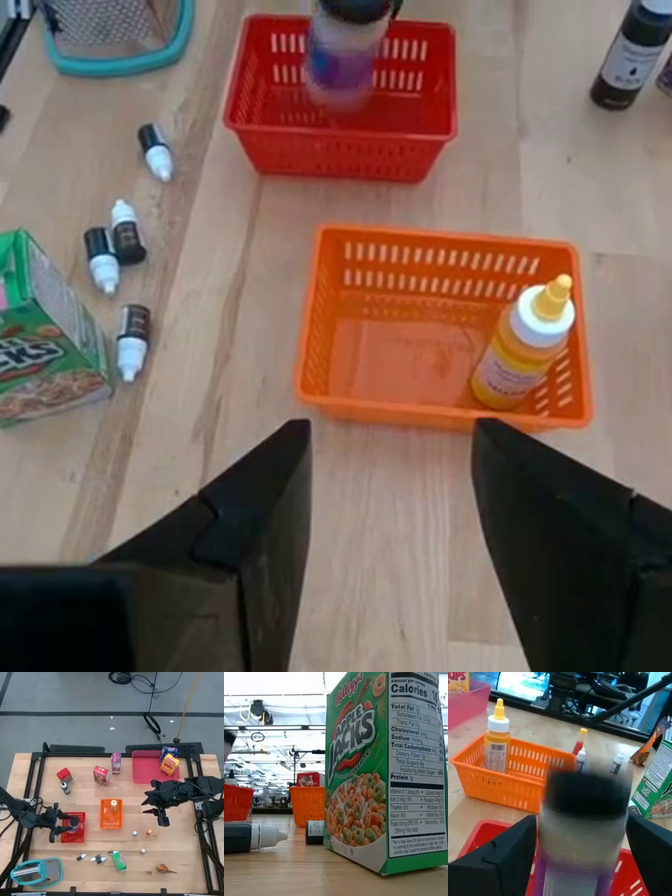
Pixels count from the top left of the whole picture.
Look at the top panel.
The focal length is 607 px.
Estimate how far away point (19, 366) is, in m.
0.31
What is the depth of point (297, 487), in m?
0.08
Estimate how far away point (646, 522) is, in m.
0.07
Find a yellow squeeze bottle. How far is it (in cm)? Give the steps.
Pixel: (525, 344)
Endpoints: (497, 325), (559, 356)
Size in pixels = √((559 − 497)² + (356 − 325)²) = 69 px
Real size ≈ 3.3 cm
Depth = focal length × real size / size in pixels = 607 × 3.3 / 69 = 29.0 cm
